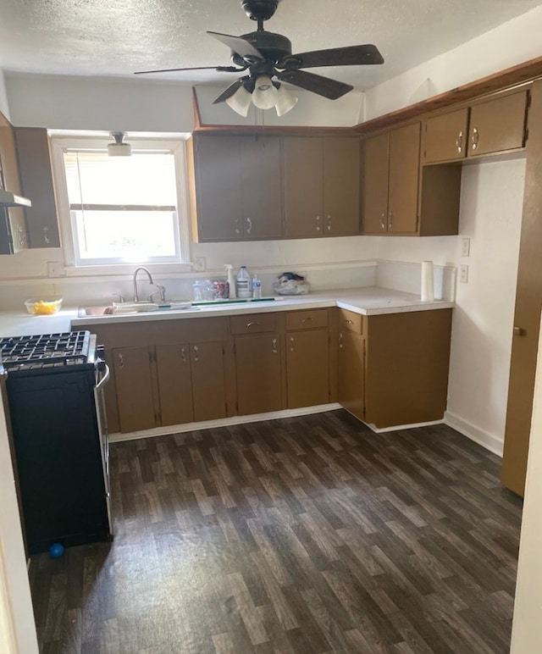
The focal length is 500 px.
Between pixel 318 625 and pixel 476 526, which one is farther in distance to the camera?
pixel 476 526

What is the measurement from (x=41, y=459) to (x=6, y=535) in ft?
5.62

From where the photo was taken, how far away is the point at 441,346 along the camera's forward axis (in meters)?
3.59

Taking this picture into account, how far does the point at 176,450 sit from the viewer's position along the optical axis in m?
3.40

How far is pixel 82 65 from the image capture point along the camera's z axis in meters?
3.16

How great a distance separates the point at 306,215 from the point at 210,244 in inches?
31.9

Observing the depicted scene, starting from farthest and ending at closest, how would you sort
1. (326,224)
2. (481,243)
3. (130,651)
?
(326,224), (481,243), (130,651)

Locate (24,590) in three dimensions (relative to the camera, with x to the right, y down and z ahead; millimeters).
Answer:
(-427, 458, 863)

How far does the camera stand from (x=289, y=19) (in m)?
2.51

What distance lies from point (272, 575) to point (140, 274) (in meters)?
2.50

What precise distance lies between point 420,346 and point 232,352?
4.44 ft

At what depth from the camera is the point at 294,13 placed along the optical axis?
8.00 feet

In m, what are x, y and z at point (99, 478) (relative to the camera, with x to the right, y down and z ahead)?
(-0.83, 0.73, 2.40)

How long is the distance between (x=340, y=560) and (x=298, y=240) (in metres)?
2.62

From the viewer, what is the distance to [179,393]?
3576 mm

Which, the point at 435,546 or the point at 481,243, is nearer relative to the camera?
the point at 435,546

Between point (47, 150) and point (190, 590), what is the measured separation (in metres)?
2.95

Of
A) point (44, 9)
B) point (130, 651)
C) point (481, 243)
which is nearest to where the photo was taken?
point (130, 651)

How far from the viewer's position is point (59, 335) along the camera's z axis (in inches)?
107

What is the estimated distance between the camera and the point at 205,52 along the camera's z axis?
2.93 metres

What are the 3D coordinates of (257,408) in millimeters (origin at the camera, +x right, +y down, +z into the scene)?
(-106, 621, 3773)

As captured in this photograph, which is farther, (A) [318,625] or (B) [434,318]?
(B) [434,318]

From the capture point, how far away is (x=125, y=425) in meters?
3.50
